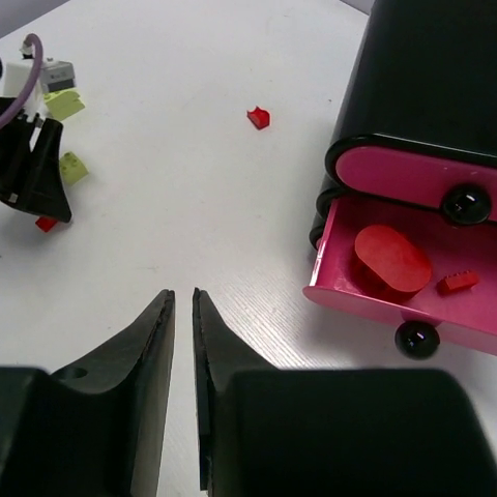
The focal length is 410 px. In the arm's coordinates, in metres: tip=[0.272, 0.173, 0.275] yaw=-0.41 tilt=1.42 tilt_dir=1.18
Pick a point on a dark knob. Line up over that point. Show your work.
Dark knob: at (415, 339)
Where the gripper would land: (226, 414)
Gap right in the image ≈ 0.144 m
Gap up in the image ≈ 0.035 m
Image right, in the arm's axes = (cos(yaw), sin(yaw)) = (cos(-0.41), sin(-0.41)) = (0.917, -0.399)
Image up, in the arm's axes = (-sin(yaw), cos(yaw)) = (0.399, 0.917)
Move = gap right × image right + gap up × image up = 0.144 × (0.917, -0.399) + 0.035 × (0.399, 0.917) = (0.146, -0.025) m
New position = tip + move = (0.272, 0.173) + (0.146, -0.025) = (0.418, 0.148) m
Distance to move = √(0.146² + (-0.025)²) = 0.148 m
Lined up to begin with (within 0.02 m)? 0.148 ≥ 0.02, so no
